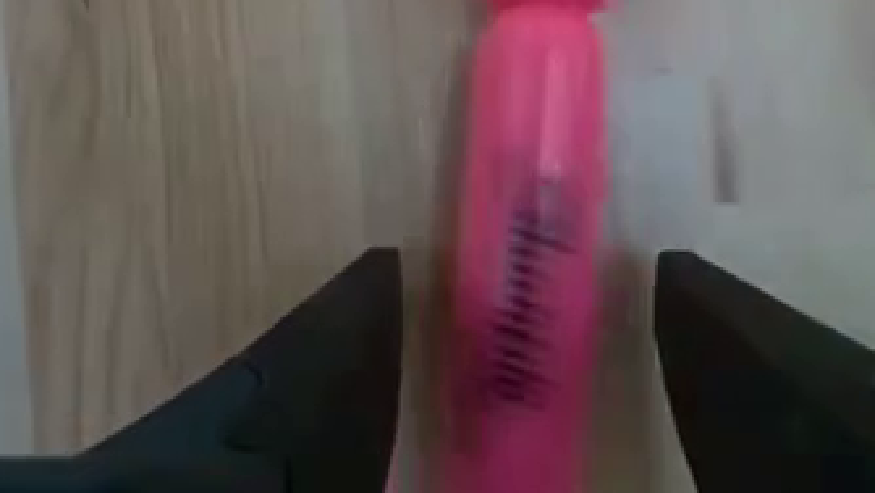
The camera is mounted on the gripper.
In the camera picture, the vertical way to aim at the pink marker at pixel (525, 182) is up.
